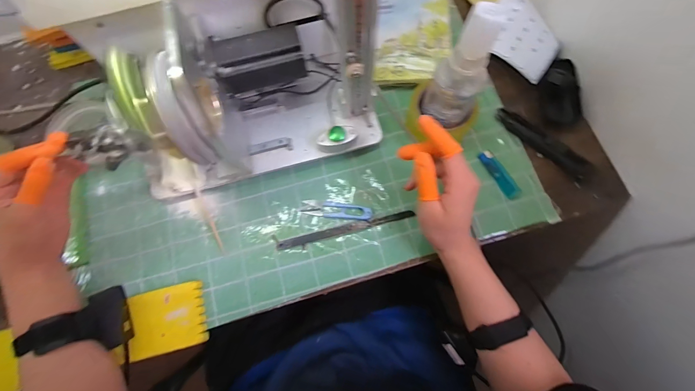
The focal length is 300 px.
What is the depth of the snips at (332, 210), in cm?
44.3
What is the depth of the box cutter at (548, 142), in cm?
45.5
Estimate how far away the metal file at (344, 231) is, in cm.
43.6
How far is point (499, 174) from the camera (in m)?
0.443
